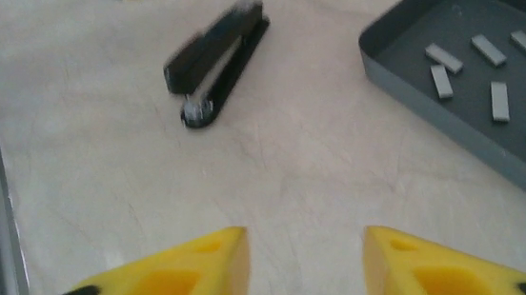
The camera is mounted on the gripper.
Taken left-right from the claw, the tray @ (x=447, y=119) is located 11.4 centimetres right.
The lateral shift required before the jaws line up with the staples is 16.8 centimetres right.
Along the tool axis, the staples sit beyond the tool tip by 21.9 centimetres.
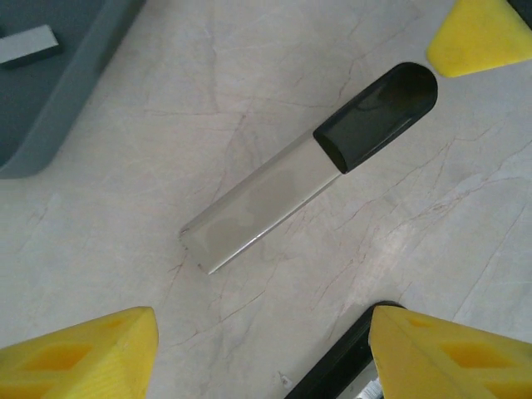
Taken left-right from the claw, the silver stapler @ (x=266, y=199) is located 0.2 centimetres right.
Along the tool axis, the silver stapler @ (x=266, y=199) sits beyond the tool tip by 7.2 centimetres.
